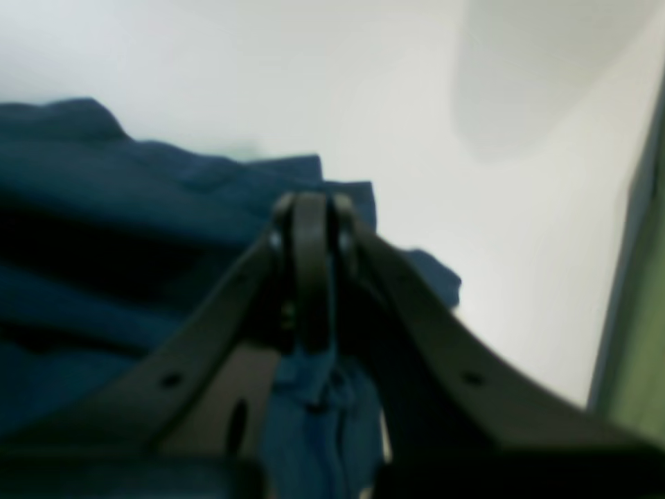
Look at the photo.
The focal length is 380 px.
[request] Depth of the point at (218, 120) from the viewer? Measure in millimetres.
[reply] 187 mm.
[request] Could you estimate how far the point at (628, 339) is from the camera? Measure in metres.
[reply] 0.241 m.
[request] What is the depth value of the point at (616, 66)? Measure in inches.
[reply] 9.8 in.
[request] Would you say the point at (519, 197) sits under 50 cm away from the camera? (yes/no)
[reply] Yes.
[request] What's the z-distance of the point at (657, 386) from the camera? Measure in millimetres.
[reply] 250 mm.
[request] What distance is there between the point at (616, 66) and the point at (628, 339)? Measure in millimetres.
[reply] 177 mm.
